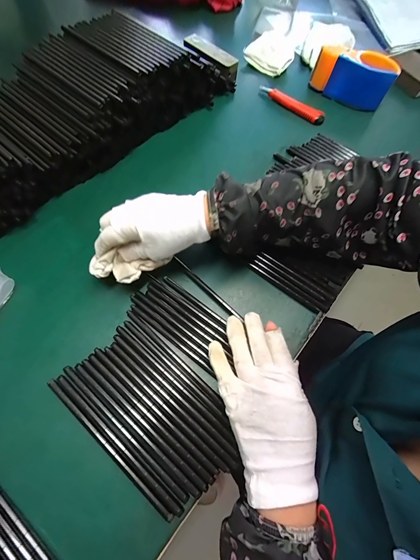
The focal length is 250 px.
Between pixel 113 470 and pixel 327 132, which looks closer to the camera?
pixel 113 470

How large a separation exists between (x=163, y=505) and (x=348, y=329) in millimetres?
398

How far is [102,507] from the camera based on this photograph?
227mm

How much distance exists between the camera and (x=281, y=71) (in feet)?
1.659

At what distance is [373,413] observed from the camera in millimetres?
212

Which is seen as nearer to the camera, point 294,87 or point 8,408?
point 8,408

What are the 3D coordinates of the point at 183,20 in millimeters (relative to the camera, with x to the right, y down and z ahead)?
(-65, -626, 607)

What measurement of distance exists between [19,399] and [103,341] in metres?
0.098

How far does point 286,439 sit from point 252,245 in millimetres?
186

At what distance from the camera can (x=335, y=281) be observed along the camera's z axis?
32.1 centimetres

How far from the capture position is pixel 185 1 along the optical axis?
580mm

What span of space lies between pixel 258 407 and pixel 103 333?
0.604ft

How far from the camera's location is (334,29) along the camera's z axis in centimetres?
56.8

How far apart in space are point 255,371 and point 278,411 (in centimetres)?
4.0

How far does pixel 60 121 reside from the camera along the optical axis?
34.9 cm

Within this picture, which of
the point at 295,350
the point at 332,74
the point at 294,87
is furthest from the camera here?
the point at 294,87

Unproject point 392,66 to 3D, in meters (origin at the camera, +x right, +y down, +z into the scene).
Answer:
(0.314, -0.367, 0.434)

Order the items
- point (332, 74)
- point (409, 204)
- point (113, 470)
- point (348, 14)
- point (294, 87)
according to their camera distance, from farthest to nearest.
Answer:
point (348, 14), point (294, 87), point (332, 74), point (113, 470), point (409, 204)

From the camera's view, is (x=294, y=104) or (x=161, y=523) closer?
(x=161, y=523)

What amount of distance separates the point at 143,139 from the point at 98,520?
478 millimetres

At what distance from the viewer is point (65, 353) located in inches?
11.09

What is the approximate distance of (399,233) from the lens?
0.220 meters

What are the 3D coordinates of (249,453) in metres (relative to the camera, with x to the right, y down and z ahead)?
(0.035, 0.152, 0.220)
